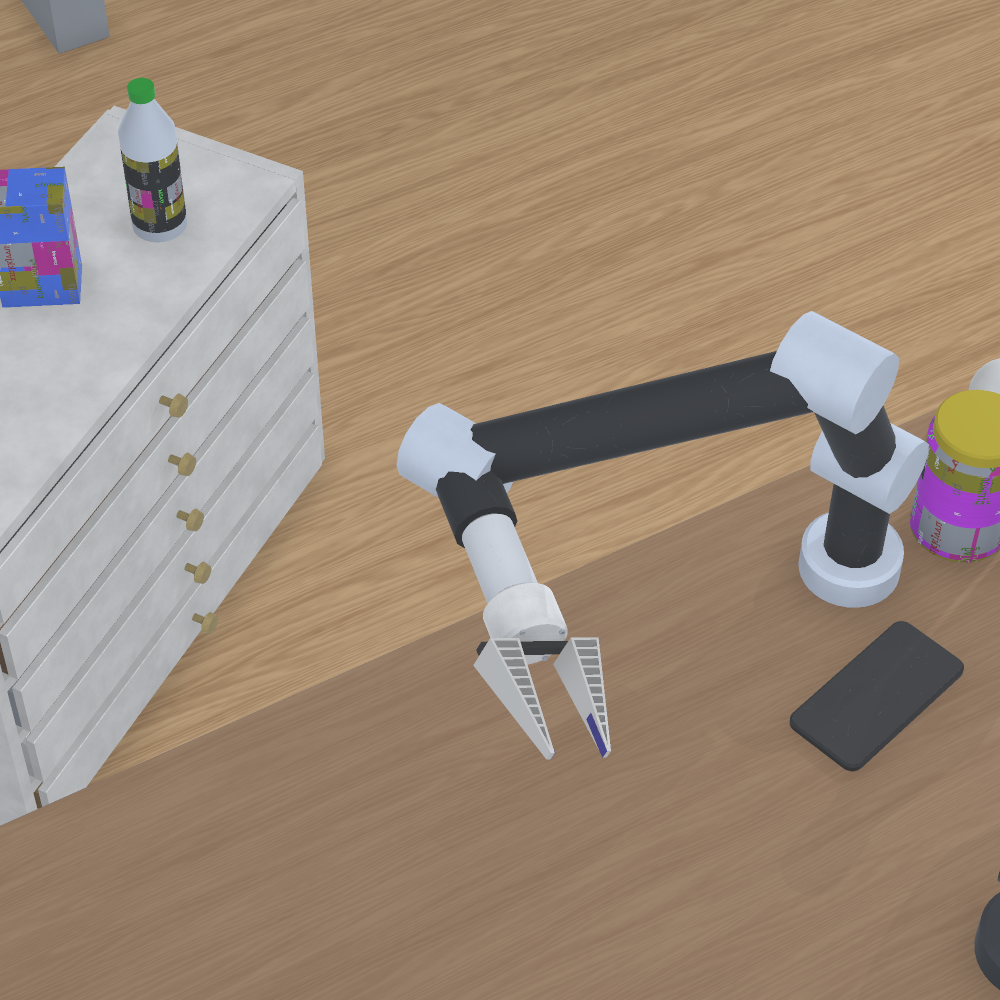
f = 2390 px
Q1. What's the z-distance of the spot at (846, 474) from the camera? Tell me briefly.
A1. Roughly 1.94 meters from the viewpoint.

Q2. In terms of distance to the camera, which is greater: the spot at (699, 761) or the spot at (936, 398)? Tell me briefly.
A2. The spot at (936, 398) is deeper.

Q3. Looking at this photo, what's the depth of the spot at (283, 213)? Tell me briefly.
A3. About 2.85 meters from the camera.

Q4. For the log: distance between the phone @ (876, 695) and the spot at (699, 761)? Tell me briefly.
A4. roughly 0.16 meters

